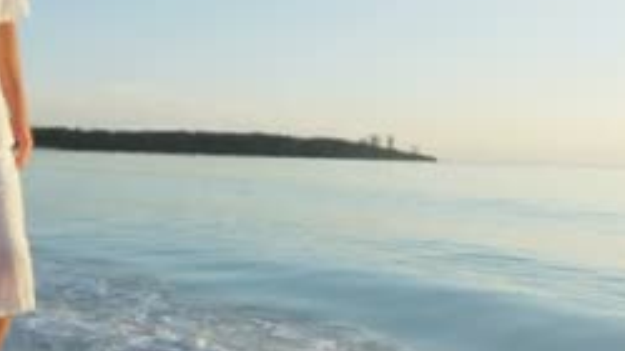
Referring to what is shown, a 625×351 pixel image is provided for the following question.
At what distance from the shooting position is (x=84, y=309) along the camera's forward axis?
20.4ft

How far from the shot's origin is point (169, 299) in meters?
6.92

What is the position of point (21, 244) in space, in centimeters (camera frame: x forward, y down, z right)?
(282, 21, -86)

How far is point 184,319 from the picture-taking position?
613 cm

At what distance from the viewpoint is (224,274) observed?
8.40 metres

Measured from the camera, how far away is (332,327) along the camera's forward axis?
6281 mm

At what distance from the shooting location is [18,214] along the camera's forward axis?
2.82m

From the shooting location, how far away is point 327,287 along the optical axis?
790cm

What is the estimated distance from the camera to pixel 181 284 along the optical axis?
7.69 meters

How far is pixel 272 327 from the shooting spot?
614 cm

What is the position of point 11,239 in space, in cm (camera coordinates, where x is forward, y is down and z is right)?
(277, 19, -87)
